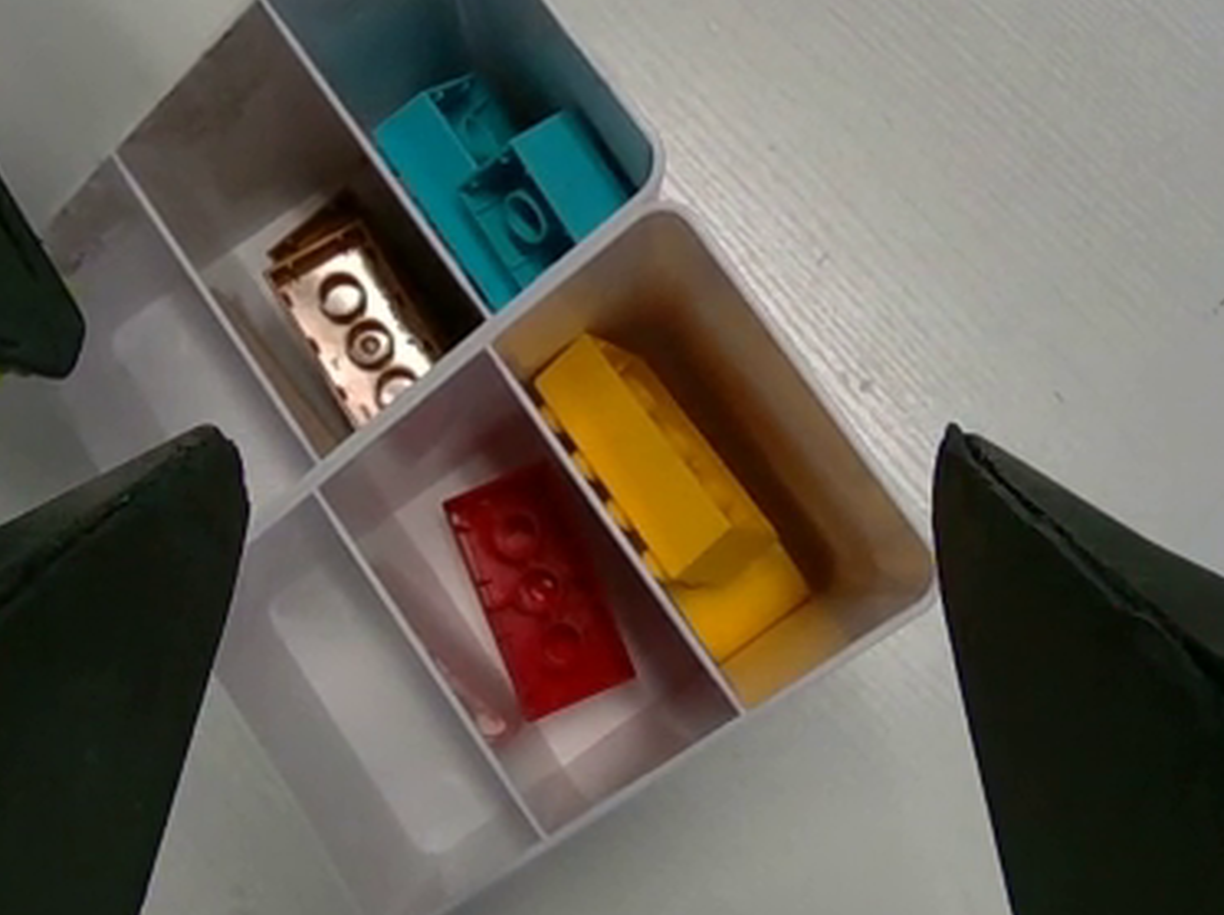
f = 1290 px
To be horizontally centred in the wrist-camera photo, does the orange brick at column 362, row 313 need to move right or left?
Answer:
Right
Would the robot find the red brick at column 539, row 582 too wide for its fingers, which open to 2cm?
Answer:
Yep
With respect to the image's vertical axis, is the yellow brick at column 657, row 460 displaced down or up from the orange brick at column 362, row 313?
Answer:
Down
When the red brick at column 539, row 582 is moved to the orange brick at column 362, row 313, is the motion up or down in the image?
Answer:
Up
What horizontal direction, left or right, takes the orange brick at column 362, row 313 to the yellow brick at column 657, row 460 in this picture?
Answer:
Right
